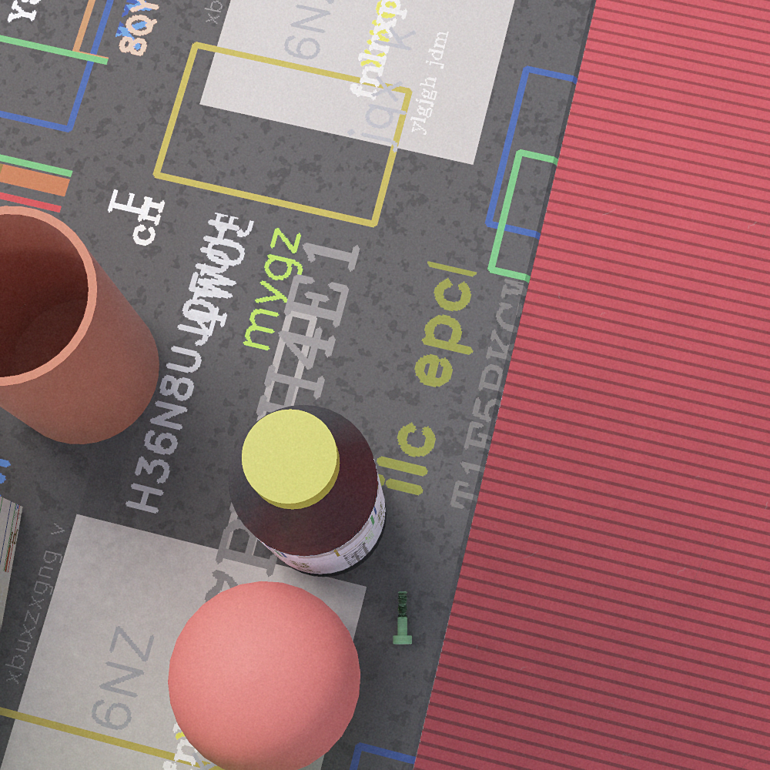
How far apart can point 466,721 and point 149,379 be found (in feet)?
3.139

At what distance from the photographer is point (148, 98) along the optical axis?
615 mm

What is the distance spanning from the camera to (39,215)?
48.7cm

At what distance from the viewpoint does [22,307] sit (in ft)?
1.877

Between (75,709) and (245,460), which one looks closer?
(245,460)

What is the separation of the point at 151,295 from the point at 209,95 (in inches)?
3.74

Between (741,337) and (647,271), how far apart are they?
0.414 feet

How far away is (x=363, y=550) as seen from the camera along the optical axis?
0.534 meters

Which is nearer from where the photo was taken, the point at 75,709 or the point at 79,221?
the point at 75,709

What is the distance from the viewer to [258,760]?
19.44 inches

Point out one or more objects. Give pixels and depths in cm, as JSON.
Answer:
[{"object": "bottle", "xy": [309, 490], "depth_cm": 43.1}, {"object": "bolt", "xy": [402, 621], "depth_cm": 55.4}]

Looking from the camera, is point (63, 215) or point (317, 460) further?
point (63, 215)

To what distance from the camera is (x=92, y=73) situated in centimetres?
61.8

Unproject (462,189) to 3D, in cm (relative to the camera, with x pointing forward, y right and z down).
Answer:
(60.0, 3.4, -8.5)

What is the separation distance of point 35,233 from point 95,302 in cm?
4.8

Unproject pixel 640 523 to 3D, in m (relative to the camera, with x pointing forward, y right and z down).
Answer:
(1.482, 0.273, 0.149)

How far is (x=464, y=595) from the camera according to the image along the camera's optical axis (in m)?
1.472

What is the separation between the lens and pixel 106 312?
49.4cm
